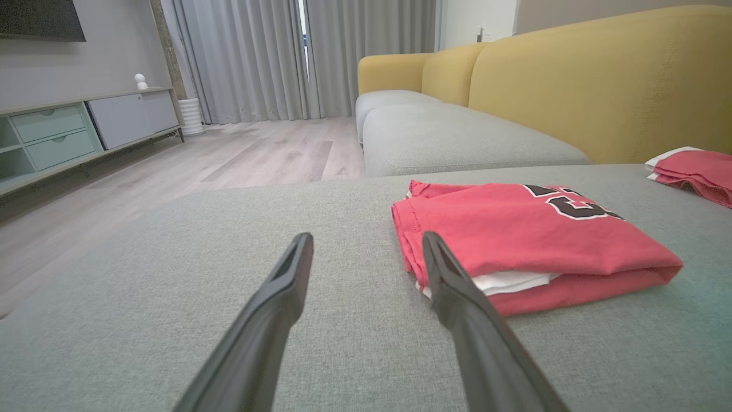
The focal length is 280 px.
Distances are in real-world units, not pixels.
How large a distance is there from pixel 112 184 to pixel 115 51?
56.50 inches

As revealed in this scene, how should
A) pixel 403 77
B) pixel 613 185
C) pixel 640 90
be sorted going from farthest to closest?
pixel 403 77 → pixel 640 90 → pixel 613 185

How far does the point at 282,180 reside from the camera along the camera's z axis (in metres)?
1.592

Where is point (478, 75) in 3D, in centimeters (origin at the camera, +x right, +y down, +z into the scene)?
(59.6, -74.8, 145.0)

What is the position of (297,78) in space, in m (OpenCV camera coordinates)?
(-0.846, -1.730, 3.424)

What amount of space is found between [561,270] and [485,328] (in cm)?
19.1

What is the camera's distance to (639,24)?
0.609 m

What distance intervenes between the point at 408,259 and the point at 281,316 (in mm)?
172

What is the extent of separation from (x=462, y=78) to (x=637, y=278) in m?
1.711

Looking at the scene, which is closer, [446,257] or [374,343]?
[446,257]

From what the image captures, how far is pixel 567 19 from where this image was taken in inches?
47.35

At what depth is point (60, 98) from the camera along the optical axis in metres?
1.766

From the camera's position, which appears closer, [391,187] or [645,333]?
[645,333]

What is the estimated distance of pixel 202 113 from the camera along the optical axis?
3.536 metres

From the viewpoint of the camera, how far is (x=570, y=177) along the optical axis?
0.428 meters

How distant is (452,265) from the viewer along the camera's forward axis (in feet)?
0.280

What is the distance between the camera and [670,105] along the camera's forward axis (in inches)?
22.66
